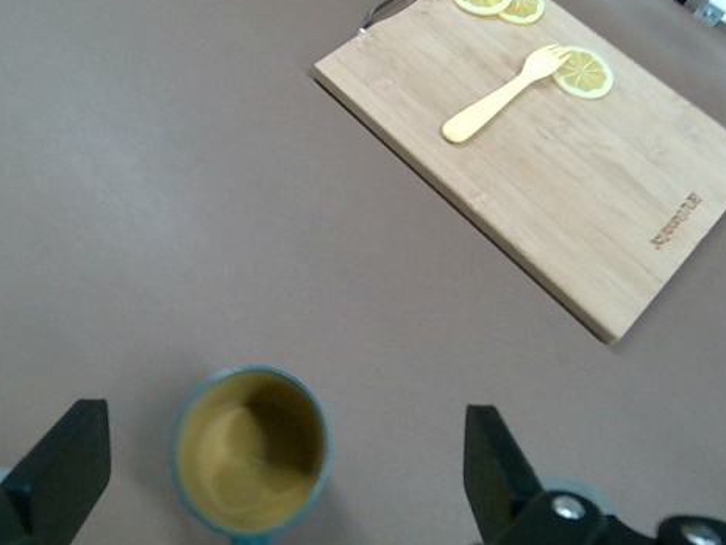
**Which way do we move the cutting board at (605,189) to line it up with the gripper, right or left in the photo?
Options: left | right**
left

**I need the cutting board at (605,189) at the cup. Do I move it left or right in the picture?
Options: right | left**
left

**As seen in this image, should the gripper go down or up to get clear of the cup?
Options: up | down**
up

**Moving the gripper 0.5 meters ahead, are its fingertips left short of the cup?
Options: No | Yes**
No

